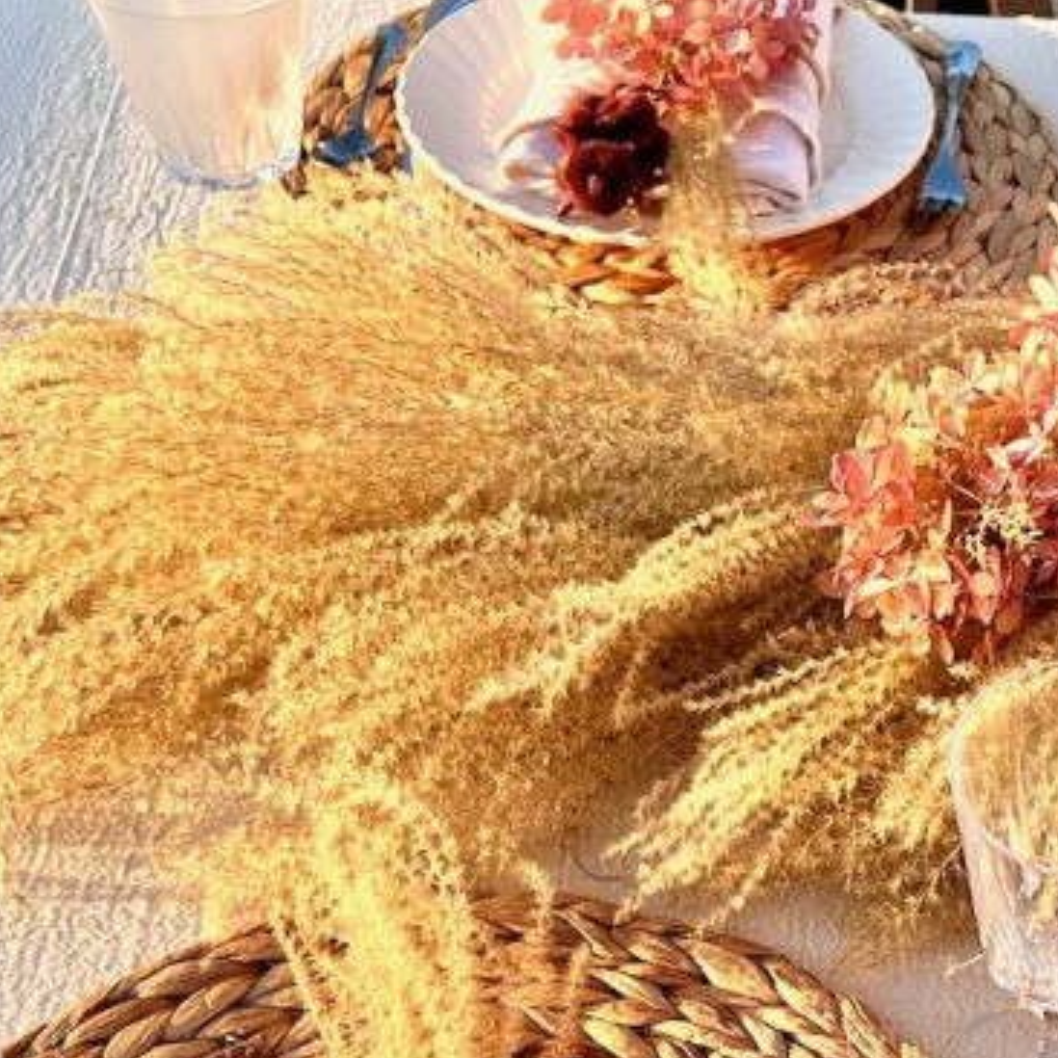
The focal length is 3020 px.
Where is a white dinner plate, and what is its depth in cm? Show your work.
Pixel: (515, 41)
Edge pixels: (397, 108), (935, 125)
Size in the image = sqrt((935 - 397)^2 + (125 - 108)^2) = 538 px
Physical size: about 24.3 cm
Depth = focal length * physical size / size in the image = 3020 * 24.3 / 538 = 136.4 cm
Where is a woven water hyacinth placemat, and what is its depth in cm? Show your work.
Pixel: (859, 241)
Edge pixels: (304, 145), (1050, 206)
Size in the image = sqrt((1050 - 304)^2 + (206 - 145)^2) = 748 px
Physical size: about 33.2 cm
Depth = focal length * physical size / size in the image = 3020 * 33.2 / 748 = 134.0 cm
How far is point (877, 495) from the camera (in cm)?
101.6
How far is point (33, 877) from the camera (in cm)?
105.2
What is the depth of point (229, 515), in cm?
106.3
